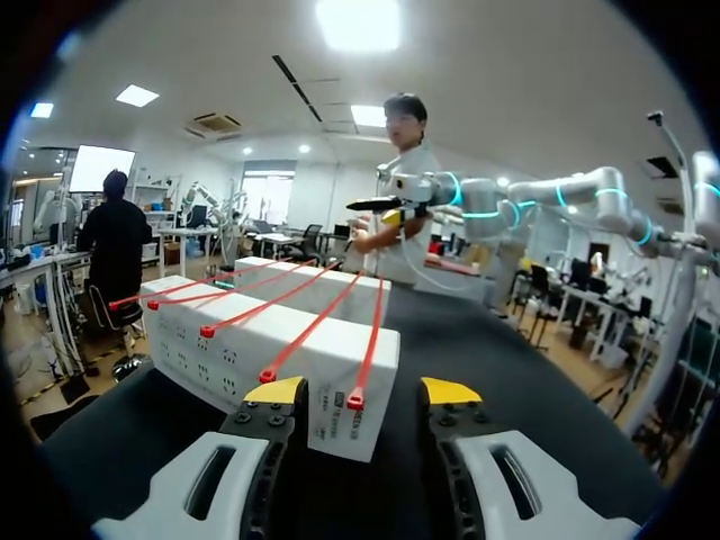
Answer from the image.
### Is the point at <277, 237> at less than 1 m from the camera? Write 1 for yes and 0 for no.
0

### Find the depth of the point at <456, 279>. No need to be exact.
1.8 m.

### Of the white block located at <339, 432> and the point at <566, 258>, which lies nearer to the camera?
The white block located at <339, 432>.

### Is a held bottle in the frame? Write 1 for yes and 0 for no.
0

